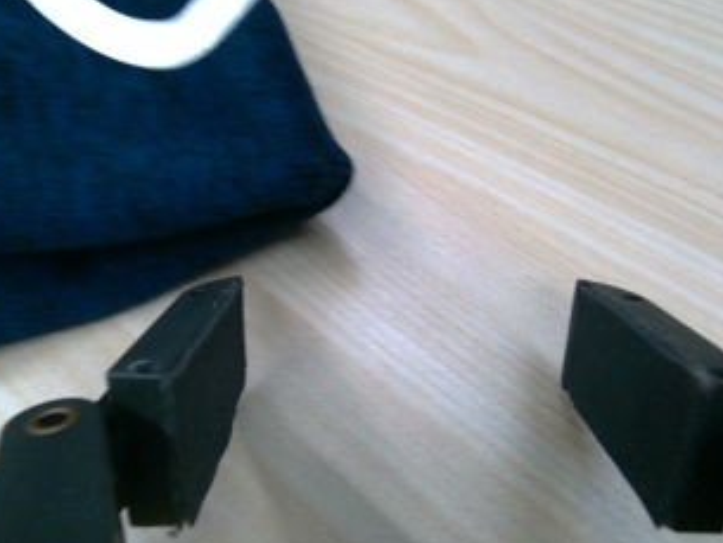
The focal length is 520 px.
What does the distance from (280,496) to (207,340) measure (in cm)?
4.5

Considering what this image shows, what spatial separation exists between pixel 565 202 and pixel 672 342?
72 millimetres

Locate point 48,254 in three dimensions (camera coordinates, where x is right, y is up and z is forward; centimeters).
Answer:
(-6.3, 0.3, 10.3)

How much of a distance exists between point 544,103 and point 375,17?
0.211ft

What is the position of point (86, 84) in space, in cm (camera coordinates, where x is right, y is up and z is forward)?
(-7.7, 5.2, 14.2)

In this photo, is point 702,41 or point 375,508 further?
point 702,41

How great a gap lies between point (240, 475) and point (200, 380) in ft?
0.139

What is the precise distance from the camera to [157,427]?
0.200 feet

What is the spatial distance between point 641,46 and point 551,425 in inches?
5.16

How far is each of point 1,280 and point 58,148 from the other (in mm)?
42

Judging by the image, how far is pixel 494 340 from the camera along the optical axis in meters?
0.116

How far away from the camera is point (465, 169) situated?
14.1 centimetres

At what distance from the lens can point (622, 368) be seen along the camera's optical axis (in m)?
0.077

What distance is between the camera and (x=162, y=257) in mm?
107

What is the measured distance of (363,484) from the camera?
0.101 meters

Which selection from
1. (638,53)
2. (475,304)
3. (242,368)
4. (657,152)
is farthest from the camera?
(638,53)

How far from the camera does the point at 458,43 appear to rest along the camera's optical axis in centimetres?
16.7

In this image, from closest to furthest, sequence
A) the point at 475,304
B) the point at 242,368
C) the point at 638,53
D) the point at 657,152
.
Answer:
the point at 242,368 → the point at 475,304 → the point at 657,152 → the point at 638,53

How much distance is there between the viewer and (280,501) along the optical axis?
0.327 feet

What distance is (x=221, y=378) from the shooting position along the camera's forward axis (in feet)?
0.254

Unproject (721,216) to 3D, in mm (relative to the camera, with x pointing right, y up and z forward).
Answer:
(93, 14, 133)

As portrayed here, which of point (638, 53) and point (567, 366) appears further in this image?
point (638, 53)

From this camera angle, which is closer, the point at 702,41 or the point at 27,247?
the point at 27,247
